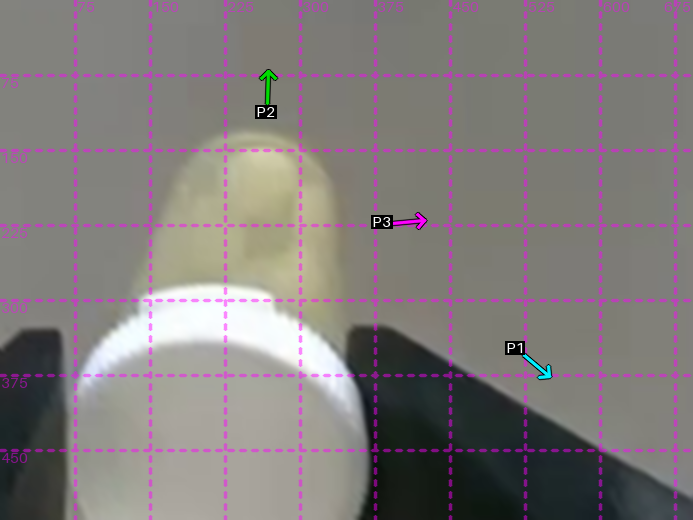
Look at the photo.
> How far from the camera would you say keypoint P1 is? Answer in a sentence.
The depth of keypoint P1 is 191mm.
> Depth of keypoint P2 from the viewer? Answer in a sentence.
Keypoint P2 has a depth from the camera of 182mm.
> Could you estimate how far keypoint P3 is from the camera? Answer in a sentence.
Keypoint P3 appears at a camera distance of 186mm.
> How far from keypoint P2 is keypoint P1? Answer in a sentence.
From keypoint P1 to keypoint P2 it is 66mm.
